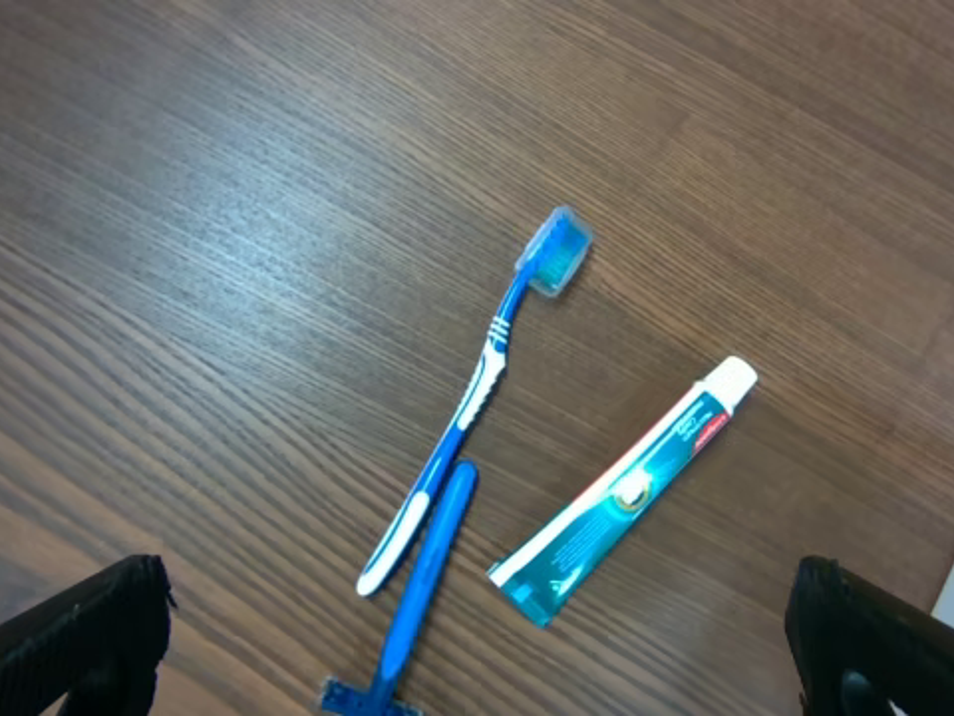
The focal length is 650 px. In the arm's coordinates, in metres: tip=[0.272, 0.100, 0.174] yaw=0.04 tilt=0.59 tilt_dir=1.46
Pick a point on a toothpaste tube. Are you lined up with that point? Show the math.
Toothpaste tube: at (545, 569)
Where the gripper would land: (435, 493)
Gap right in the image ~ 0.047 m
Gap up in the image ~ -0.032 m
Image right, in the arm's axes = (cos(yaw), sin(yaw)) = (cos(0.04), sin(0.04)) = (0.999, 0.040)
Image up, in the arm's axes = (-sin(yaw), cos(yaw)) = (-0.040, 0.999)
Move = gap right * image right + gap up * image up = 0.047 * (0.999, 0.040) + (-0.032) * (-0.040, 0.999) = (0.048, -0.030) m
Goal = tip + move = (0.272, 0.100) + (0.048, -0.030) = (0.320, 0.070) m
Length of the move = sqrt(0.048**2 + (-0.030)**2) = 0.057 m
Lined up (within 0.02 m)? 0.057 >= 0.02, so no
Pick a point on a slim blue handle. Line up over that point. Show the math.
Slim blue handle: at (448, 518)
Where the gripper would land: (435, 493)
Gap right in the image ~ 0.006 m
Gap up in the image ~ -0.010 m
Image right, in the arm's axes = (cos(yaw), sin(yaw)) = (cos(0.04), sin(0.04)) = (0.999, 0.040)
Image up, in the arm's axes = (-sin(yaw), cos(yaw)) = (-0.040, 0.999)
Move = gap right * image right + gap up * image up = 0.006 * (0.999, 0.040) + (-0.010) * (-0.040, 0.999) = (0.006, -0.010) m
Goal = tip + move = (0.272, 0.100) + (0.006, -0.010) = (0.278, 0.090) m
Length of the move = sqrt(0.006**2 + (-0.010)**2) = 0.012 m
Lined up to begin with (within 0.02 m)? 0.012 < 0.02, so yes
